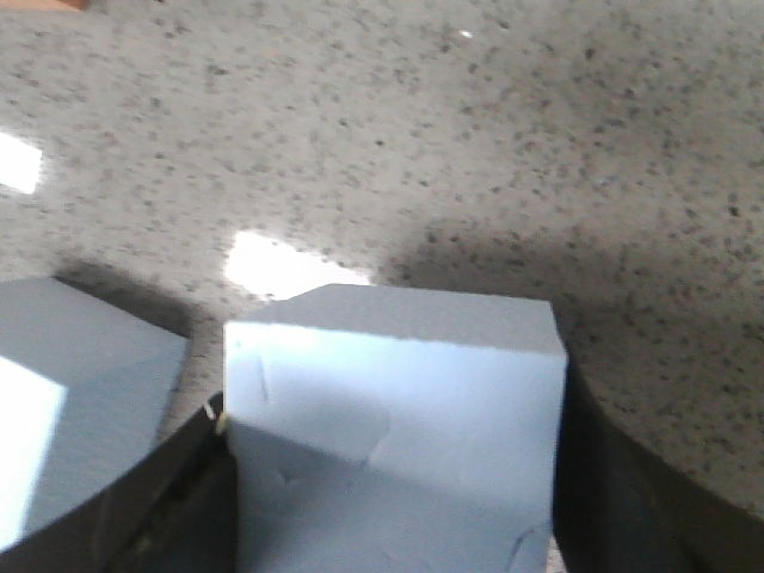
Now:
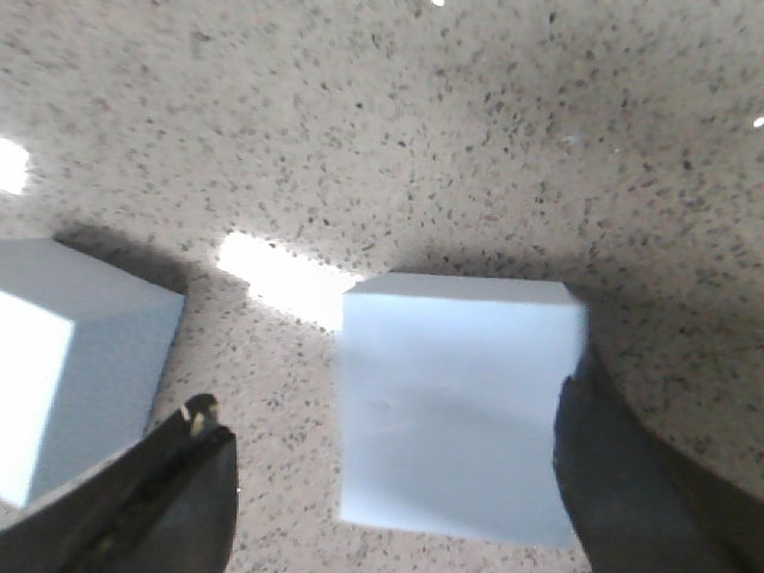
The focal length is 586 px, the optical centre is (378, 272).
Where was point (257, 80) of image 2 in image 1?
[273, 116]
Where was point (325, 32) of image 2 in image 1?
[346, 67]
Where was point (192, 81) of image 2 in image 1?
[205, 116]
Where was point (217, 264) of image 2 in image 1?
[225, 306]
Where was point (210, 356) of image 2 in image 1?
hidden
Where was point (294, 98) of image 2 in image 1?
[311, 135]
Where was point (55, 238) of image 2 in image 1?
[55, 276]
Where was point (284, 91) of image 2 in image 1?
[301, 127]
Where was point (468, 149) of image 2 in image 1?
[497, 193]
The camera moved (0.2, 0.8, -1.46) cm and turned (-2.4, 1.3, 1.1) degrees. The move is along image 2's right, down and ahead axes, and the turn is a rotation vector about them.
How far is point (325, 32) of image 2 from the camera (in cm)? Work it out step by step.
Same point in image 1: (346, 67)
Lens distortion: small
With the camera's turn undone = (346, 67) rotated by (2.4, -1.3, -1.1) degrees = (328, 39)
Shift in y = 39 − 32 = 7 px, too small to triangulate
Depth by eye ≈ 19.7 cm
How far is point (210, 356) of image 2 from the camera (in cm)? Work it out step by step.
Same point in image 1: hidden, so can't triangulate
Depth by eye ≈ 21.6 cm
